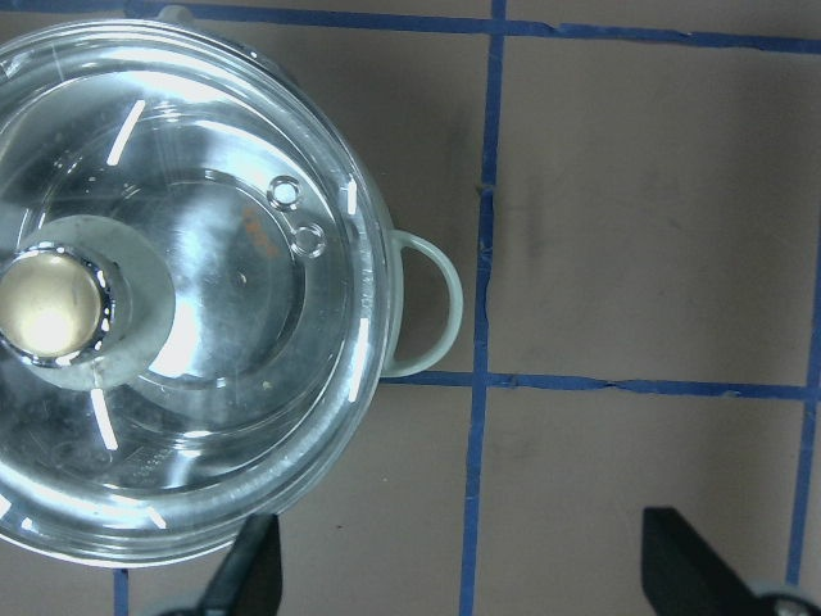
If the gripper traveled in a straight line from the camera to each object, which trip would be shorter, the beige knob at column 49, row 291 or the lid at column 195, row 281? Return JSON. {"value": "the beige knob"}
Which side border of the image, right or left, has more space between it and the lid at column 195, row 281? Return JSON. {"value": "right"}
Would rotating the camera to the right push the beige knob at column 49, row 291 further from the centre of view? Return JSON. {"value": "yes"}
Suppose another picture is butted against this photo's left edge. Is the lid at column 195, row 281 nearer that shared border than the opposite edge? Return JSON. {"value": "yes"}
Would the lid at column 195, row 281 need a longer hook than the beige knob at column 49, row 291 to pull it in to the camera? Return JSON. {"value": "yes"}
Which of left or right would make the claim 'the beige knob at column 49, row 291 isn't on the gripper's ___' the truth, judging by the camera view? Return JSON. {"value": "right"}
